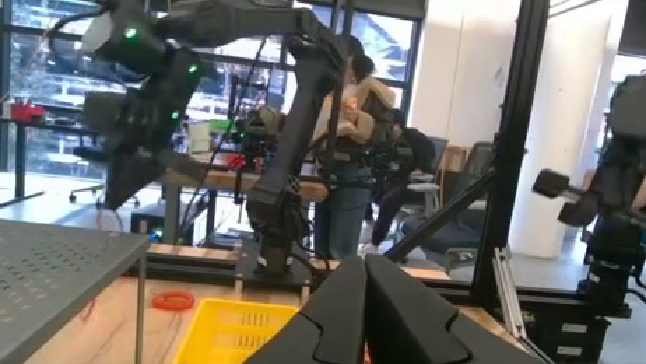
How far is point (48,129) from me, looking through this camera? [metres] I'd estimate 4.116m.
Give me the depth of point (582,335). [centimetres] Around 77.9cm.
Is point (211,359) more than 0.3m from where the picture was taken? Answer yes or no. Yes
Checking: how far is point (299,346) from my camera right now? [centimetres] Roughly 6.2cm.
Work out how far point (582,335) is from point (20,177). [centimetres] They're about 484.5cm apart.
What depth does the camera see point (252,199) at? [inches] I'd estimate 28.0in.
